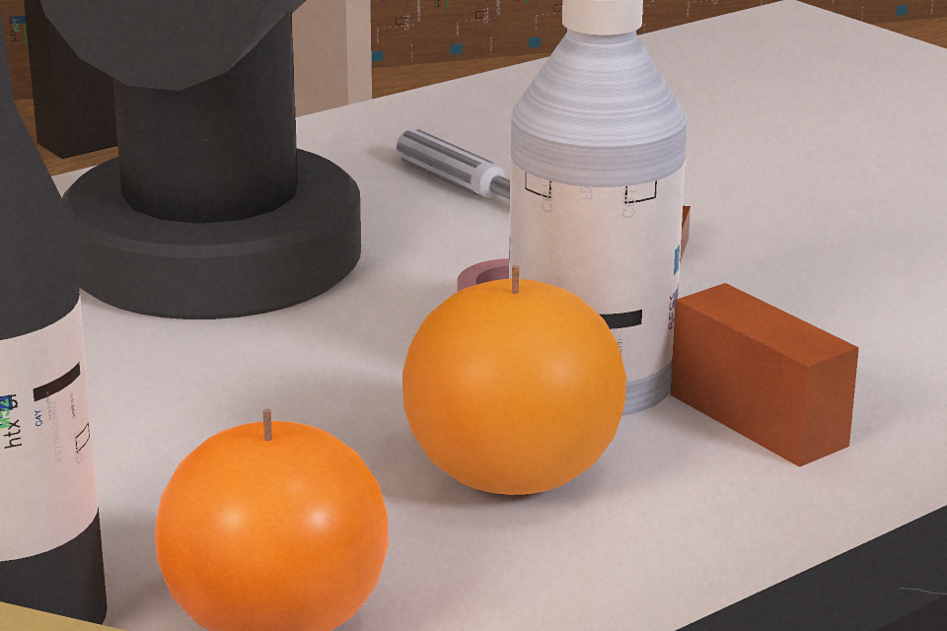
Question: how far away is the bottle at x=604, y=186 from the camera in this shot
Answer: 29.5 inches

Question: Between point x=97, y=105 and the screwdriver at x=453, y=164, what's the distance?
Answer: 93.0 inches

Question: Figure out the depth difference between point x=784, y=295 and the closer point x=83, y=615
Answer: 9.8 inches

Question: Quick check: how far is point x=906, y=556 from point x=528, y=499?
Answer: 15.1 inches

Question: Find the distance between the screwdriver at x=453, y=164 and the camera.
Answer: 39.5 inches

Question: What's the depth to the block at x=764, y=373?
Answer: 29.9 inches

